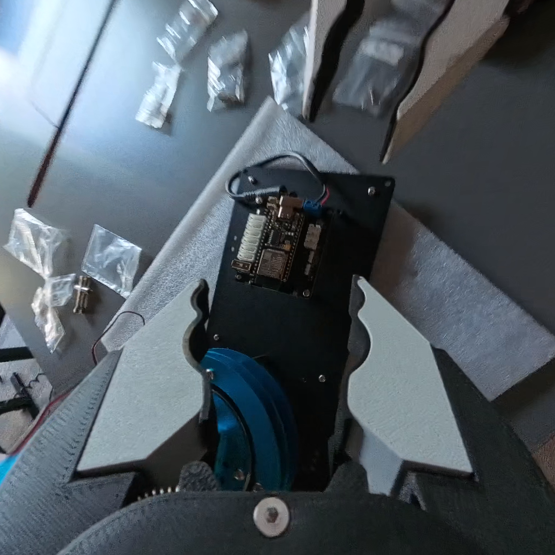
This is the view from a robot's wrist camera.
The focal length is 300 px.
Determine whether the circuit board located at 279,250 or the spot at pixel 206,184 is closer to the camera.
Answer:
circuit board located at 279,250
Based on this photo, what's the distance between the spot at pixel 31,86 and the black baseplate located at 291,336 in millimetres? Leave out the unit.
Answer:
534
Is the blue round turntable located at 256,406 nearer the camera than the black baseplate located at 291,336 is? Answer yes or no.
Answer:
Yes.
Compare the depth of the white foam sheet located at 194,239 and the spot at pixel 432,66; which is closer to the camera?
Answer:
spot at pixel 432,66
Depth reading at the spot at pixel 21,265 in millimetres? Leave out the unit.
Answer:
445
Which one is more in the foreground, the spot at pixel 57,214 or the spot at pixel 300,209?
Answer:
spot at pixel 300,209
